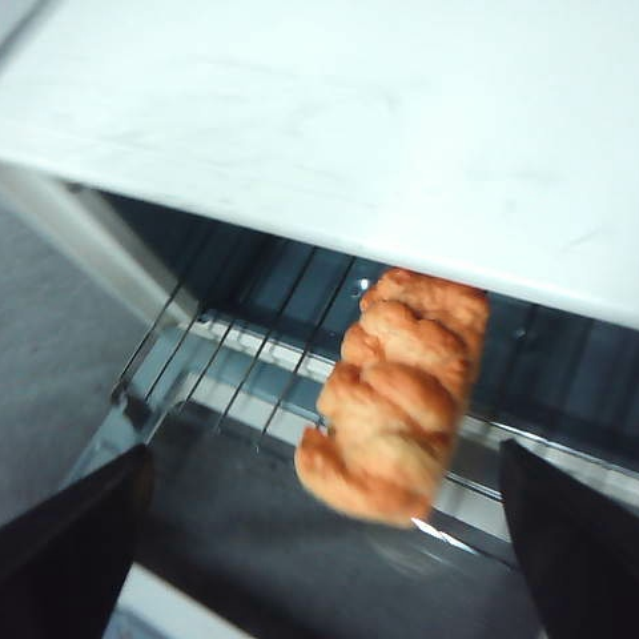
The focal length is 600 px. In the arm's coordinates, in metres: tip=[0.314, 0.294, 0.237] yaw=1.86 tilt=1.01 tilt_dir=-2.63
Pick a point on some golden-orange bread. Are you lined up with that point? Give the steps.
Golden-orange bread: at (449, 302)
Where the gripper would land if lowered vertically: (471, 617)
Error right in the image: about 0.021 m (as if seen from straight overhead; perspective puts the point's pixel left of the landing spot)
Error up in the image: about 0.090 m
Image right, in the arm's axes = (cos(yaw), sin(yaw)) = (cos(1.86), sin(1.86)) = (-0.285, 0.958)
Image up, in the arm's axes = (-sin(yaw), cos(yaw)) = (-0.958, -0.285)
Move = error right * image right + error up * image up = 0.021 * (-0.285, 0.958) + 0.090 * (-0.958, -0.285) = (-0.092, -0.006) m
New position = tip + move = (0.314, 0.294) + (-0.092, -0.006) = (0.222, 0.288) m
Distance to move = sqrt((-0.092)^2 + (-0.006)^2) = 0.092 m
Lined up (within 0.02 m)? 0.092 >= 0.02, so no
